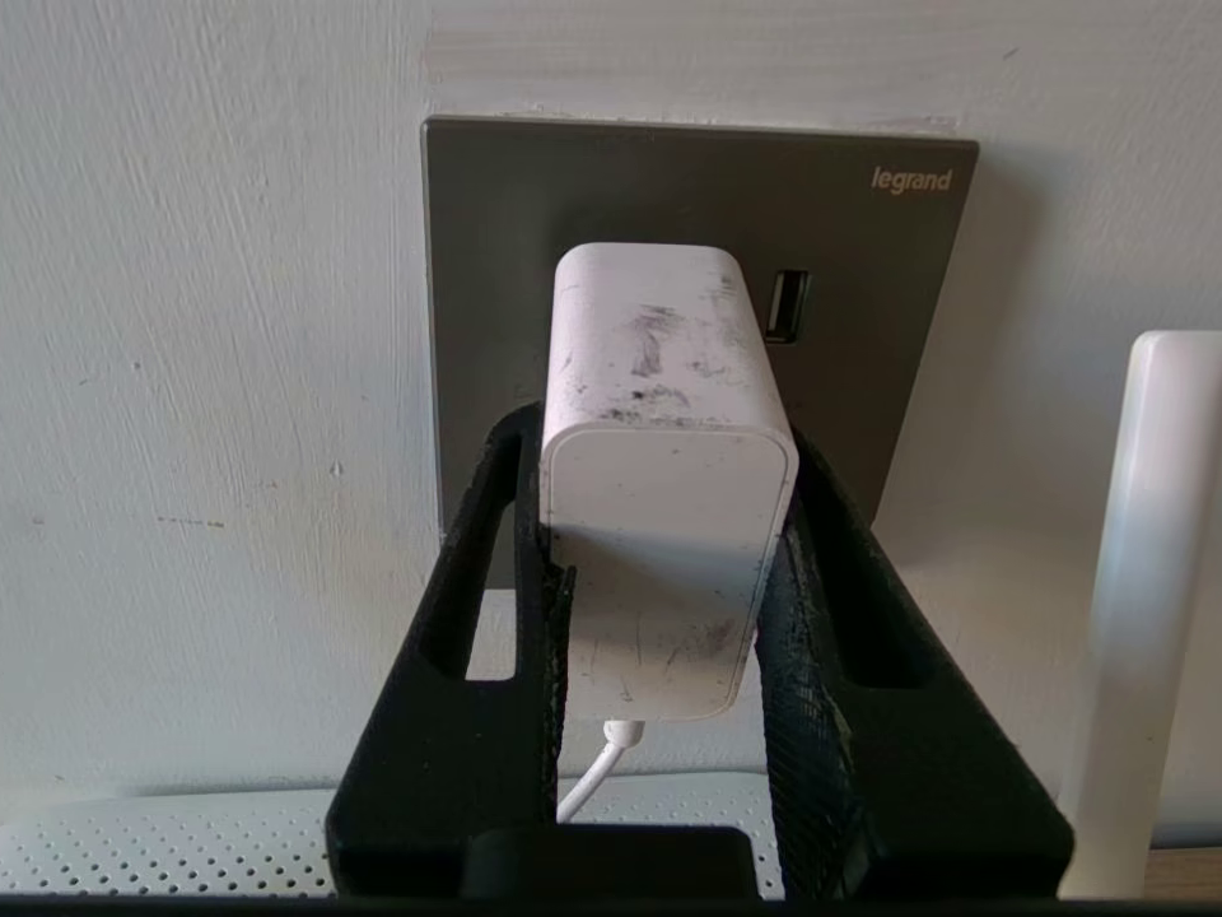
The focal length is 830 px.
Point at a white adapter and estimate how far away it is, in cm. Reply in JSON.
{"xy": [667, 443], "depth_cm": 9.4}
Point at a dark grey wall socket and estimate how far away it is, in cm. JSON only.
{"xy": [831, 208], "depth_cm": 13.0}
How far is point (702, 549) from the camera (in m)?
0.103
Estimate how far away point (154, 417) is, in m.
0.154
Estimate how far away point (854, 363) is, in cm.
14.4
